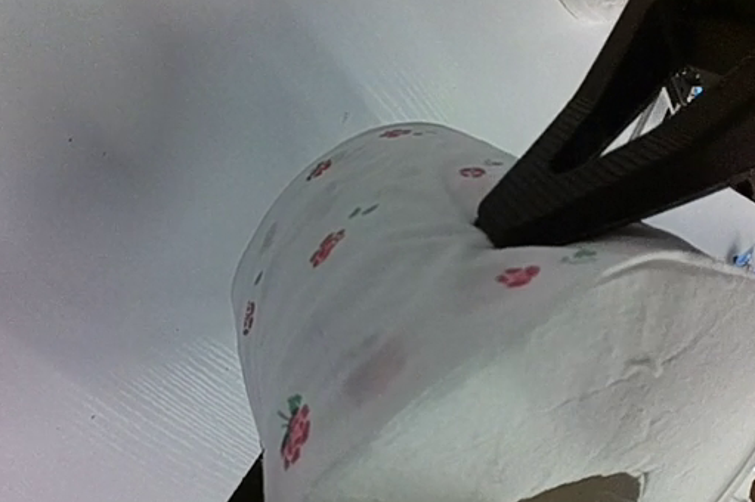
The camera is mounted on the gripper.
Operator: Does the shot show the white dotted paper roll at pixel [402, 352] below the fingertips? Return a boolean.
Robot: false
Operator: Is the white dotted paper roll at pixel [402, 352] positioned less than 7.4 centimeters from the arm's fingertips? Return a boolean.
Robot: true
